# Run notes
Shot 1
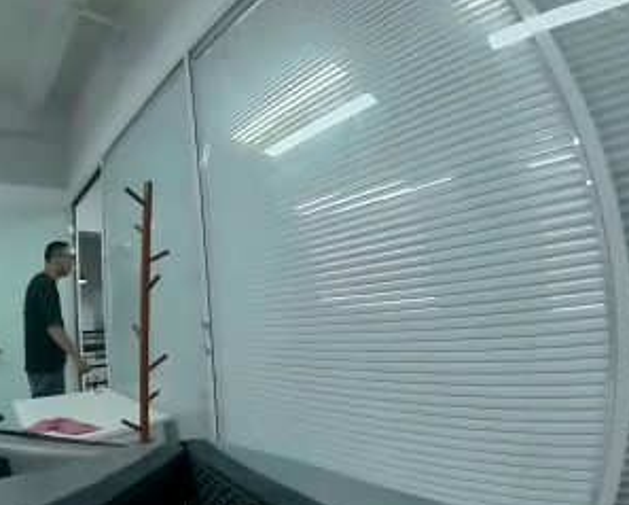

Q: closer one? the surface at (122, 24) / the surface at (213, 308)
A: the surface at (213, 308)
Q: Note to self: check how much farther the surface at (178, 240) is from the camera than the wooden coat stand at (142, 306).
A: around 0.277 meters
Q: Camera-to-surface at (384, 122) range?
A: around 0.824 meters
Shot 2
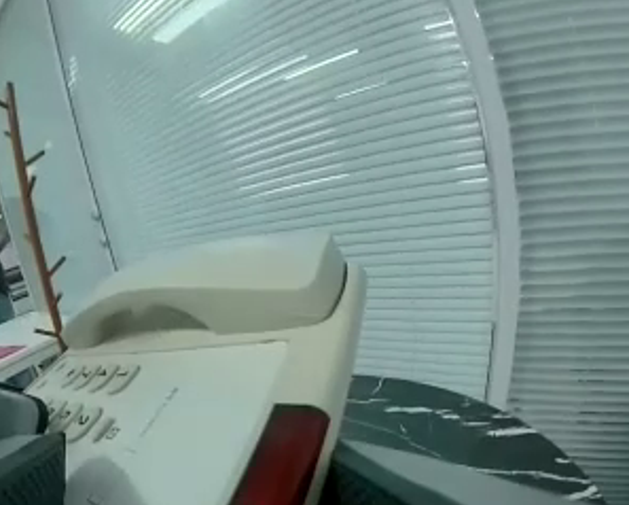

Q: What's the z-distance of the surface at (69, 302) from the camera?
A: around 1.273 meters
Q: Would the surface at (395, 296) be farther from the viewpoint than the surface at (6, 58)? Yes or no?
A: no
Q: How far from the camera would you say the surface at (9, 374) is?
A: around 0.828 meters
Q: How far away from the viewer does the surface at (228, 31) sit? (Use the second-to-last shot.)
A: around 1.218 meters
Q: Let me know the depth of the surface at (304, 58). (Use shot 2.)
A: around 0.616 meters
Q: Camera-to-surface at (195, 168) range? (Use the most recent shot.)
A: around 0.780 meters
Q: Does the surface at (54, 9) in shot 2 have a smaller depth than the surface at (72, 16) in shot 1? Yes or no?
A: yes
